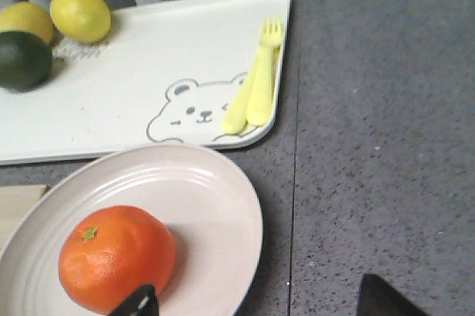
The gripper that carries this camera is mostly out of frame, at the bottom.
As shown by the wrist cam, the gripper reaches the fork at [260, 104] in aim by moving up.
Reaching the tray at [172, 57] means the fingers travel 9.8 cm to the left, 4.9 cm up and 40.2 cm forward.
With respect to the fingers, the plate at [187, 184] is located on the left.
The gap between the jaw tips and the orange is about 15.8 cm.
